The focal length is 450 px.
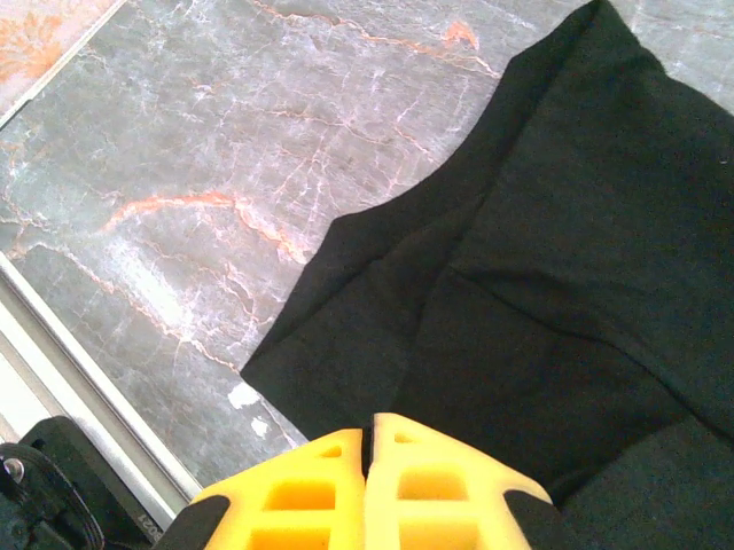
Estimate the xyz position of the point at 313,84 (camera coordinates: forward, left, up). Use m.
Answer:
(0.252, 0.027, 0.108)

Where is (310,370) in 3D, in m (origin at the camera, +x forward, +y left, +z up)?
(0.231, 0.026, -0.048)

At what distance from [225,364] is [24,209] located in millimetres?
158

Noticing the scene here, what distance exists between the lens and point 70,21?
0.279 meters

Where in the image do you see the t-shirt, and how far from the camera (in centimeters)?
(551, 229), 22.6 centimeters

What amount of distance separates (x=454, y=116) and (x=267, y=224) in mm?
116

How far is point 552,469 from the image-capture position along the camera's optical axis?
210 mm

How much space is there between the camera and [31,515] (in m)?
0.227

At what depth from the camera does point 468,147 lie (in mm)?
236

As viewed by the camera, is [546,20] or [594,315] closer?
[594,315]

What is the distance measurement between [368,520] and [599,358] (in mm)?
193

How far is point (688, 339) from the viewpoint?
21.2 cm

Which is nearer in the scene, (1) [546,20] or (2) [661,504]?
(2) [661,504]

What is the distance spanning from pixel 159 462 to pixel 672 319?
27.0cm

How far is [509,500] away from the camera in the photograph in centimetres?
6.2

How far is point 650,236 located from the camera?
219 mm

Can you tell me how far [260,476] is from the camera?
7.0 cm

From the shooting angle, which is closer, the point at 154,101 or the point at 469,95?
the point at 469,95
